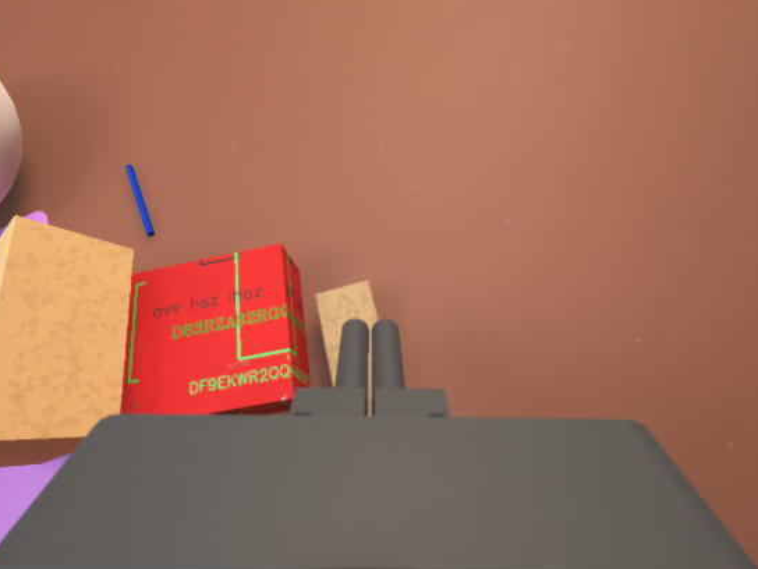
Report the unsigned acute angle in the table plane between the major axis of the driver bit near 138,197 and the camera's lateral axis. approx. 62°
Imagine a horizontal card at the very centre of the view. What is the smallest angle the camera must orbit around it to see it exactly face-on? approx. 24°
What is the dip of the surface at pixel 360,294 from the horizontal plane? approx. 0°
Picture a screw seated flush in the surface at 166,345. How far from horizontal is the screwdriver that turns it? approx. 90°
